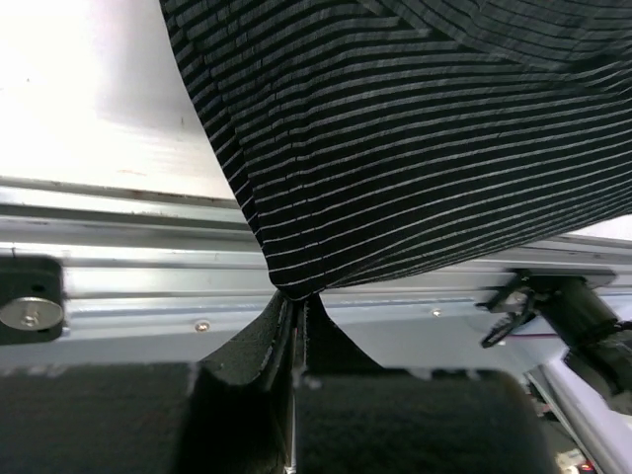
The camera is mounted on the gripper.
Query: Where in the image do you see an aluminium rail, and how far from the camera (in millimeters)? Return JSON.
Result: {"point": [118, 259], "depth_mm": 223}
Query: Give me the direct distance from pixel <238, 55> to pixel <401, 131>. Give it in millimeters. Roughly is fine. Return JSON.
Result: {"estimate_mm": 70}
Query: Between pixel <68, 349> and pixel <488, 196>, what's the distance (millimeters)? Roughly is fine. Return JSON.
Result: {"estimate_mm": 283}
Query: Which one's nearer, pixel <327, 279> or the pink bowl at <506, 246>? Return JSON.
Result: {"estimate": null}
